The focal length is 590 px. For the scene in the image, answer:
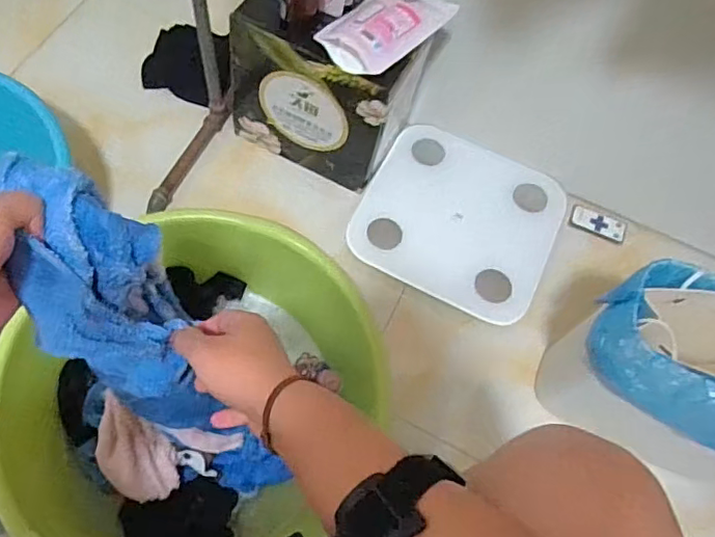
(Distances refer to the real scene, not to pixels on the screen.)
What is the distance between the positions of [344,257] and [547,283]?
0.310 meters

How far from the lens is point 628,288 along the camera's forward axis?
0.679 m

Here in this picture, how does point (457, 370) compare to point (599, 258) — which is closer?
point (457, 370)

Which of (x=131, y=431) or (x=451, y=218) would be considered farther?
(x=451, y=218)

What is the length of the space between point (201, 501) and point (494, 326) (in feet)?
1.540

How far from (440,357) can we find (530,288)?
173mm

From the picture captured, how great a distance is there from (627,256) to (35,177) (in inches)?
36.29

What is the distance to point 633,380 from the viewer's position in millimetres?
655

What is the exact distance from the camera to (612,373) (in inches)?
26.44

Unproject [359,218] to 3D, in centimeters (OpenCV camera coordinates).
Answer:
(0.1, -7.8, 93.7)

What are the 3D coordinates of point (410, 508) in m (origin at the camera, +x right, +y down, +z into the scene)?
(0.024, 0.112, 0.283)

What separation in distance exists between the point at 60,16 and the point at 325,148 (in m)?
0.597

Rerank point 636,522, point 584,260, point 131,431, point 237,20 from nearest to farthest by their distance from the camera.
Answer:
1. point 636,522
2. point 131,431
3. point 237,20
4. point 584,260

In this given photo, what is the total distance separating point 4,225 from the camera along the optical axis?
0.936 ft

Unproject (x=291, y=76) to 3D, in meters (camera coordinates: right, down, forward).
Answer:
(-0.095, -0.272, 0.830)

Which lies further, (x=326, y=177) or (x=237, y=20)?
(x=326, y=177)

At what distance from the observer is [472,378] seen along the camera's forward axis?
0.883 m

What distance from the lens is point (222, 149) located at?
0.961 m

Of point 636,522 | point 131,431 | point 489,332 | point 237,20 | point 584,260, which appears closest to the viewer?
point 636,522

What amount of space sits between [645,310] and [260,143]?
619 millimetres

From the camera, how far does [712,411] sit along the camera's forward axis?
2.098ft

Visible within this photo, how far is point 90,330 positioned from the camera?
36.0cm

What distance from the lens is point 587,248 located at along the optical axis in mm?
1000
